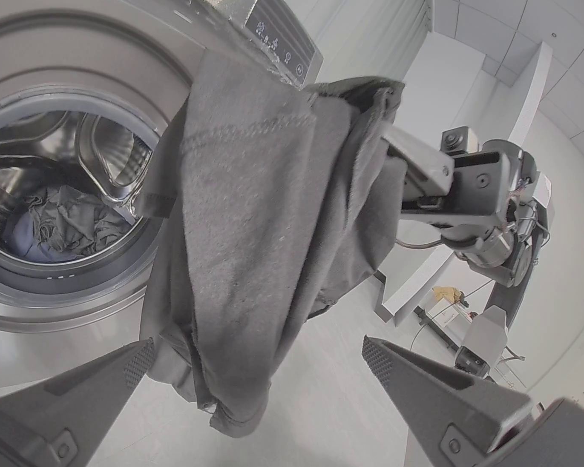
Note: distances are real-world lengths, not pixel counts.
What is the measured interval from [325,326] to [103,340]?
1.079m

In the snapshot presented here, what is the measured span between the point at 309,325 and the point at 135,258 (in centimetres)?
98.3

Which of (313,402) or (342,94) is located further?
(313,402)

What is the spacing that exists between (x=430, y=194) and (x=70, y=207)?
520 mm

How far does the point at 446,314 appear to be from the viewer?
2.132 meters

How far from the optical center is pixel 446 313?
2128 millimetres

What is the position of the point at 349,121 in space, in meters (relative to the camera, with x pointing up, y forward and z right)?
(0.064, 0.120, 0.035)

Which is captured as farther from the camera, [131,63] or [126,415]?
[126,415]

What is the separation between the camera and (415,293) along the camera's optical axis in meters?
1.738

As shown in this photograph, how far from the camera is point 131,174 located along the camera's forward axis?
49.2 centimetres

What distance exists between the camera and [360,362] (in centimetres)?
109.7

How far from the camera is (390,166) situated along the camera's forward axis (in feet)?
0.460

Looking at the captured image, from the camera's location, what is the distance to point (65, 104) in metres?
0.114

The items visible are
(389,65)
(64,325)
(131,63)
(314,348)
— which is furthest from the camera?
(389,65)

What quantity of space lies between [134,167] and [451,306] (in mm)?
2841

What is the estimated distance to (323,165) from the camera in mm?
114

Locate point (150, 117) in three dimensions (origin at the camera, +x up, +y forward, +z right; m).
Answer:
(0.132, 0.196, -0.155)

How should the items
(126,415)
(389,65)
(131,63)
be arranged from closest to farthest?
1. (131,63)
2. (126,415)
3. (389,65)

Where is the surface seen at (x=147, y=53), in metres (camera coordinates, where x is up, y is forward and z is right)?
(0.177, 0.146, -0.133)

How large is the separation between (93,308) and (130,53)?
39.7 centimetres

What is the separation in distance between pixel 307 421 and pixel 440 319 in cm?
223.0

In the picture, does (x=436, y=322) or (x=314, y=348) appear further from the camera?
(x=436, y=322)

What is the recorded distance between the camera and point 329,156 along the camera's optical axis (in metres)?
0.115
